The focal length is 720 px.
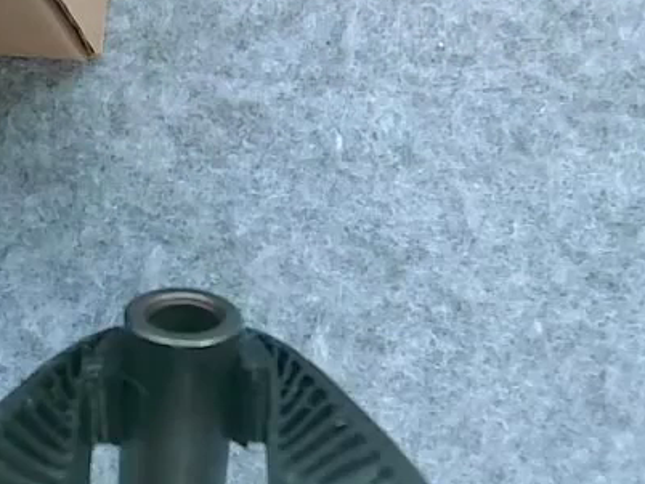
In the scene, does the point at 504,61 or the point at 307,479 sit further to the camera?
the point at 504,61

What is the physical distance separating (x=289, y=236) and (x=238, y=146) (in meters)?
0.03

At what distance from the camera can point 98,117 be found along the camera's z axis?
0.18 m

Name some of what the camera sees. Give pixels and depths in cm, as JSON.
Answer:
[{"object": "black sleeve", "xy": [175, 414], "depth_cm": 11.0}]

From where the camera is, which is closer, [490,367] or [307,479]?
[307,479]

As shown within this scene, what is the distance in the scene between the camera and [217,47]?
17.8cm

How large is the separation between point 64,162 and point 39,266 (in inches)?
1.04

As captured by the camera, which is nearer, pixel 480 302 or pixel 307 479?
pixel 307 479

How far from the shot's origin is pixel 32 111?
6.91 inches

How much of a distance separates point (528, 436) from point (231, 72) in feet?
0.36

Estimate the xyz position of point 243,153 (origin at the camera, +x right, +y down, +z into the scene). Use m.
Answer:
(-0.019, -0.022, 0.176)

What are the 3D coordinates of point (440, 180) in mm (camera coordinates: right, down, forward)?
(28, -15, 177)

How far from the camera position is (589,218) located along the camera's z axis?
6.99 inches

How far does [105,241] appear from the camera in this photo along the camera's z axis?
0.17 m

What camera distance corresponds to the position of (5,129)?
175 mm

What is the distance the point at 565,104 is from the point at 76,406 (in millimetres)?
134

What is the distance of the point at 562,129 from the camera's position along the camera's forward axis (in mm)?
179

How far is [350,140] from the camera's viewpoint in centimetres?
17.7
